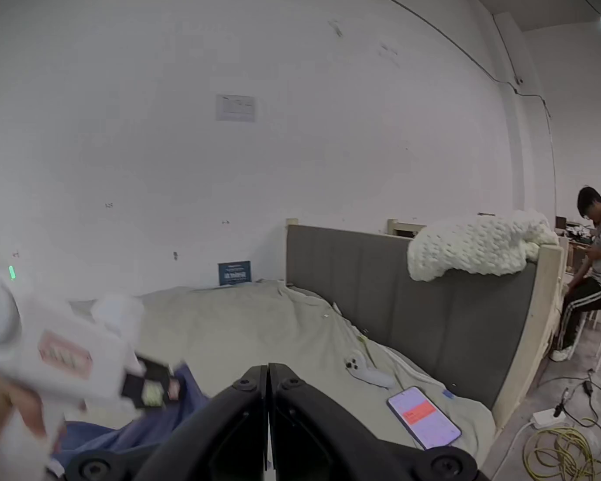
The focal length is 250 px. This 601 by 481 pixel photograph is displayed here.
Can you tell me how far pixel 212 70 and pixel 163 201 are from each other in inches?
30.85

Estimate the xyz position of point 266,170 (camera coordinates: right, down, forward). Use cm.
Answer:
(-18.1, -38.5, 132.1)

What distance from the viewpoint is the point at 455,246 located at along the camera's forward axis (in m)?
0.37

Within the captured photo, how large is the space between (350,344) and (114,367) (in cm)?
59.1

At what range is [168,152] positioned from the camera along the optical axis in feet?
3.55

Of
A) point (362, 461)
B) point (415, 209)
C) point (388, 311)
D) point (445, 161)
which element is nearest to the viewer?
point (362, 461)

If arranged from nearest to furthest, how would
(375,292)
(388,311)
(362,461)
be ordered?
(362,461), (388,311), (375,292)

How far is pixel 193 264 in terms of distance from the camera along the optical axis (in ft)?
3.92

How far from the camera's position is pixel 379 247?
655 mm

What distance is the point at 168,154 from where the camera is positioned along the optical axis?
1085 millimetres

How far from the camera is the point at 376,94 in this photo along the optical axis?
1.61m

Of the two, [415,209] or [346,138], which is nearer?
[346,138]

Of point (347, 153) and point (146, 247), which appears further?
point (347, 153)

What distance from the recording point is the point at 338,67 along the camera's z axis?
57.34 inches

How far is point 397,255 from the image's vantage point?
0.59m

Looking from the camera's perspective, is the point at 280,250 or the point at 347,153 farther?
the point at 347,153

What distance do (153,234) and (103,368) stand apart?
44.73 inches

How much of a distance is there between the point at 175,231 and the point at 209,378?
86.4 centimetres

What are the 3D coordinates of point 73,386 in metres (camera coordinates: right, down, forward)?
(-0.157, 0.101, 0.102)

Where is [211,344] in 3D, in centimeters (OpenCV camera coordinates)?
(-24.8, 29.4, 62.7)

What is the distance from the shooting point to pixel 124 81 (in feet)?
2.98

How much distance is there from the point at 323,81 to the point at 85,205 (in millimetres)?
1563

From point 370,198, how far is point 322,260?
0.90m
